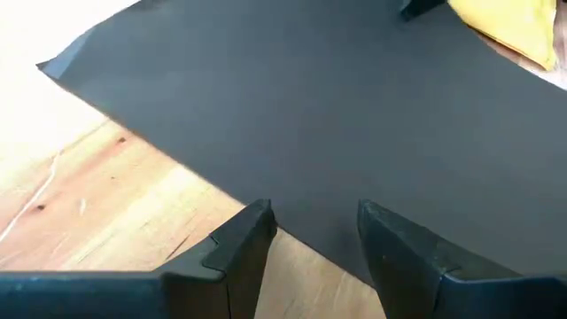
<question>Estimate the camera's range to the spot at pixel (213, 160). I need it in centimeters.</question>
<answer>12 cm</answer>
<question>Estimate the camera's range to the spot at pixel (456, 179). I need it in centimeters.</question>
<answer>14 cm</answer>
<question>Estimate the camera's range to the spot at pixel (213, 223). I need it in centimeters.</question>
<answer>11 cm</answer>
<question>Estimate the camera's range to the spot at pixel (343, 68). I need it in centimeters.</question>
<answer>16 cm</answer>
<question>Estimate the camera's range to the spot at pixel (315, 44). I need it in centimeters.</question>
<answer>16 cm</answer>
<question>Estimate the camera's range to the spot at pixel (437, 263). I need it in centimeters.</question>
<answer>6 cm</answer>
